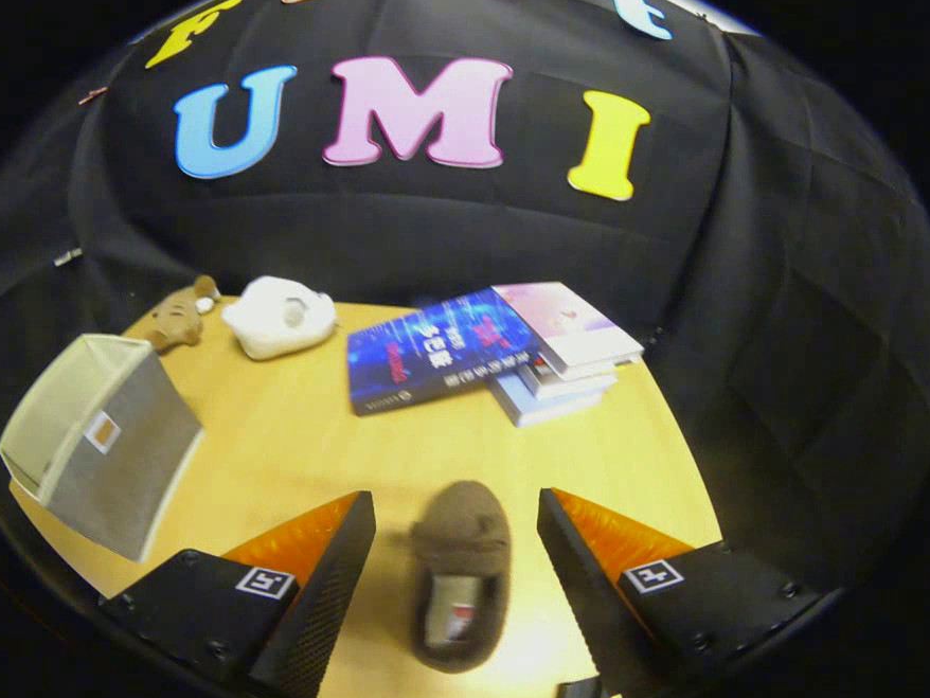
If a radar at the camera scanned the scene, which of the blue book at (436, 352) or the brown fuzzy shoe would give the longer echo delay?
The blue book
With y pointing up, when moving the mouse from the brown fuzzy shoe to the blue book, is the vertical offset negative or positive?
Positive
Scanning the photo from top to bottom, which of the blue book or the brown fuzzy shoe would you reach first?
The blue book
